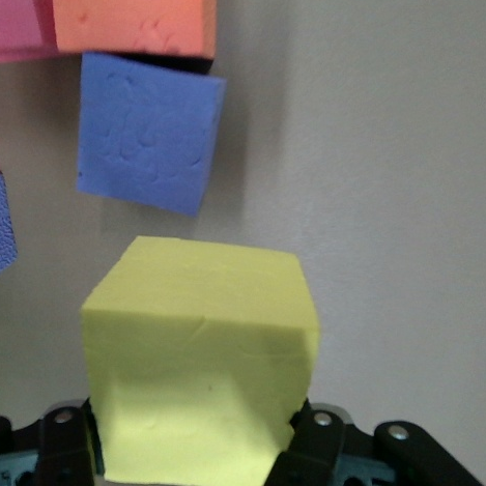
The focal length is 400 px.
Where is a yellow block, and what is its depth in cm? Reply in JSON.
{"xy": [200, 331], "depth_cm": 10.4}
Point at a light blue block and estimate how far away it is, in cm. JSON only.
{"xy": [149, 118], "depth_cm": 17.6}
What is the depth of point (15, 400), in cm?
32.3
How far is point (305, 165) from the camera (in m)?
0.24
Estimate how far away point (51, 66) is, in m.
0.22
